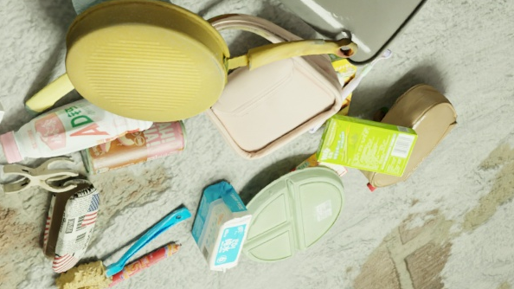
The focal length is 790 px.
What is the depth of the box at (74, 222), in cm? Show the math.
Edge pixels: (79, 185), (60, 272)
True size across the view ≈ 13.5 cm
Apparent size = √((79 - 60)² + (272 - 185)²) = 89 px
Distance = focal length × true size / apparent size = 790 × 13.5 / 89 = 119.8 cm
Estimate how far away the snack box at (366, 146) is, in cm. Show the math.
Edge pixels: (321, 137), (410, 154)
True size across the view ≈ 15.3 cm
Apparent size = √((410 - 321)² + (154 - 137)²) = 91 px
Distance = focal length × true size / apparent size = 790 × 15.3 / 91 = 132.8 cm
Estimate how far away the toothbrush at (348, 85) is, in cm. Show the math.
Edge pixels: (389, 50), (309, 132)
True size across the view ≈ 18.7 cm
Apparent size = √((389 - 309)² + (132 - 50)²) = 115 px
Distance = focal length × true size / apparent size = 790 × 18.7 / 115 = 128.5 cm
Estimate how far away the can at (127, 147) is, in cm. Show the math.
Edge pixels: (83, 161), (185, 132)
True size across the view ≈ 15.4 cm
Apparent size = √((185 - 83)² + (161 - 132)²) = 106 px
Distance = focal length × true size / apparent size = 790 × 15.4 / 106 = 114.8 cm
